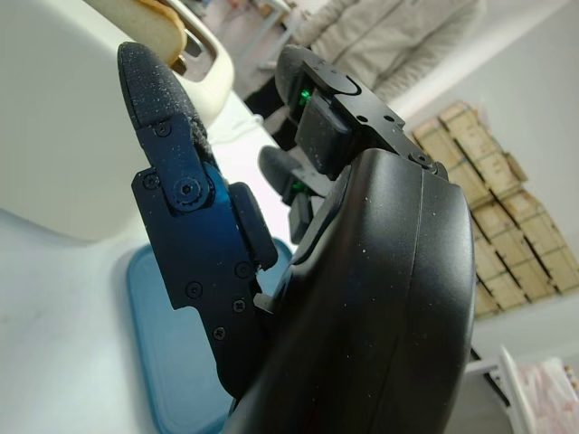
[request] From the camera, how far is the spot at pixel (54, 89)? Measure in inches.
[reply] 5.2 in
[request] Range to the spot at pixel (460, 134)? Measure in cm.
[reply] 252.9 cm
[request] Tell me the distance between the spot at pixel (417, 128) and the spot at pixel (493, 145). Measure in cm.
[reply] 67.2 cm
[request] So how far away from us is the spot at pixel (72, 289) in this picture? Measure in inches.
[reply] 7.8 in
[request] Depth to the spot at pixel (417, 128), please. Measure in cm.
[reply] 277.3 cm
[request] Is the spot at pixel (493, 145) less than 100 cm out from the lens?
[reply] no
